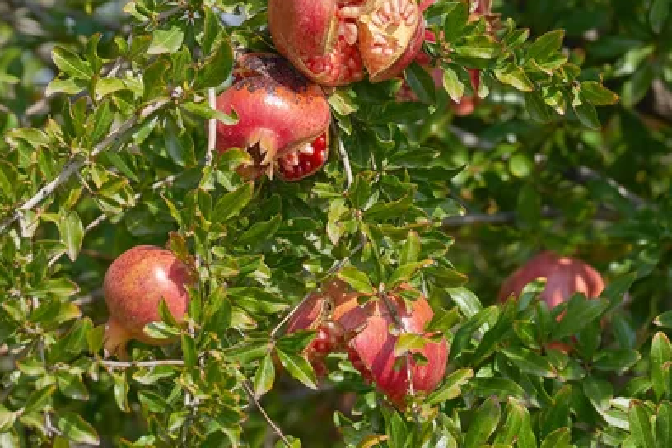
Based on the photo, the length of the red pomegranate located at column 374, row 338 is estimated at 10.1 centimeters.
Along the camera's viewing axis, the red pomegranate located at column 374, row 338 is 115.2 centimeters out.
